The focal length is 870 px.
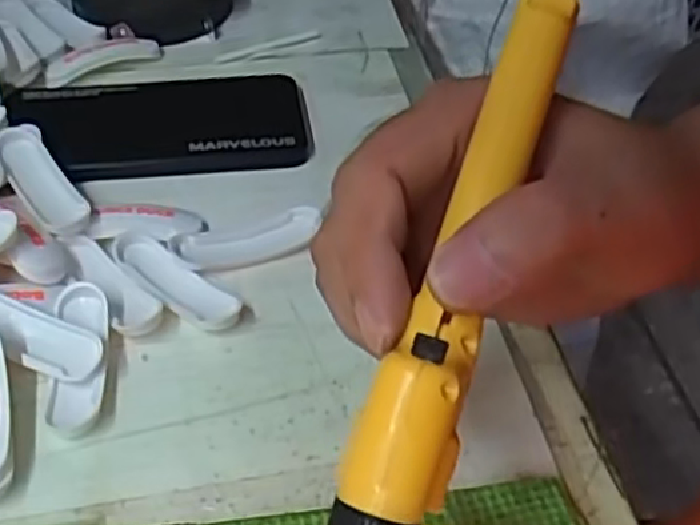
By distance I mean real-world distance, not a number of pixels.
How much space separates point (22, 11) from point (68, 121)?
0.124 meters

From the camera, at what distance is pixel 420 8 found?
0.714m

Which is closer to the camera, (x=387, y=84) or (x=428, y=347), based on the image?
(x=428, y=347)

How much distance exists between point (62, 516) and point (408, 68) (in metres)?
0.333

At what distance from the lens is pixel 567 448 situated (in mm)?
338

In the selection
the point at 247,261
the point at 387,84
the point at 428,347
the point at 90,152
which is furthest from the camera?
the point at 387,84

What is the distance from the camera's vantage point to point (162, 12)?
1.755 feet

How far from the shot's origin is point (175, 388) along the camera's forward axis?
34.7 cm

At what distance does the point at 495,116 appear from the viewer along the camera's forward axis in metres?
0.231

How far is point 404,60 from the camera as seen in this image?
1.747ft

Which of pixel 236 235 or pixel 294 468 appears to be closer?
pixel 294 468

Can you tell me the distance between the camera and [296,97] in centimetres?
48.4

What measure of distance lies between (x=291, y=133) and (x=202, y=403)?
6.57 inches

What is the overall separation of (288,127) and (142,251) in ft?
0.362

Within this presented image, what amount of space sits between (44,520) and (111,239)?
0.141 m

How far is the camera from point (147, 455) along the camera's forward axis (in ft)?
1.059

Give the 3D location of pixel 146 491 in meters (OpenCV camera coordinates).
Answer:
(-0.076, 0.085, 0.311)

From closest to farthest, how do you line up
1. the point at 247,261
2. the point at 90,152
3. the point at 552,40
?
the point at 552,40
the point at 247,261
the point at 90,152

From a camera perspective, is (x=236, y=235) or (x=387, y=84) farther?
(x=387, y=84)

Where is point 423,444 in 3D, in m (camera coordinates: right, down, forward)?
(0.015, 0.039, 0.186)

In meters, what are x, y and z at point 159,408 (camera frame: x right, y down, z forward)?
(-0.076, 0.058, 0.338)

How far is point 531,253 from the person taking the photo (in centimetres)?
20.5

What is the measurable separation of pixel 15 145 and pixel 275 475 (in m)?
0.212
